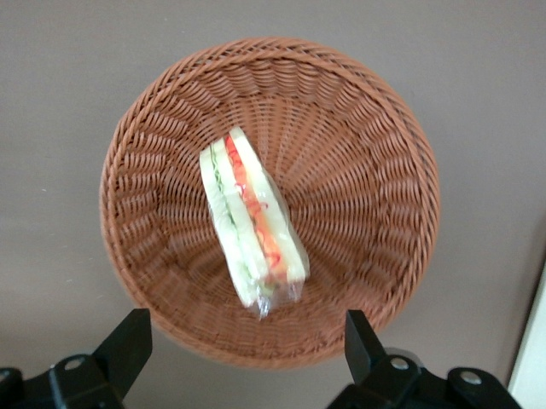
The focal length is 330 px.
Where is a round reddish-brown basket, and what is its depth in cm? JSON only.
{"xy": [359, 195], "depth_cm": 32.2}
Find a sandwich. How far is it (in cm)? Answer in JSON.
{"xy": [252, 218], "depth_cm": 23.8}
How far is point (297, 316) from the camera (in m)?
0.34
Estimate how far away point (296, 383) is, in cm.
37.8
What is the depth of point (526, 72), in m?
0.31
